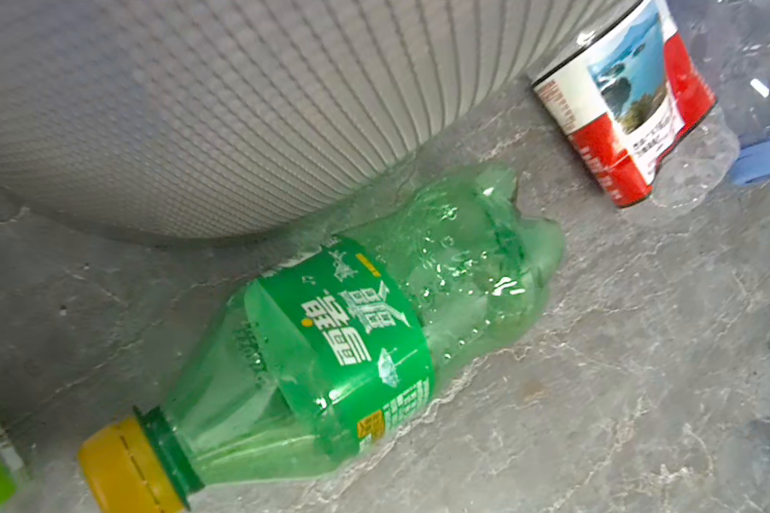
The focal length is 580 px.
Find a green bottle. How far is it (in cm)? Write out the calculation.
Position in the image: (338, 342)
Edges: (97, 497), (544, 219)
Span in the image = sqrt((544 - 97)^2 + (497 - 219)^2) = 526 px
True span ≈ 15.5 cm
Distance = focal length * true span / span in the image = 580 * 15.5 / 526 = 17.1 cm
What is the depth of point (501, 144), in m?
0.262
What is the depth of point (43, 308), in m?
0.184
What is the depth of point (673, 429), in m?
0.280
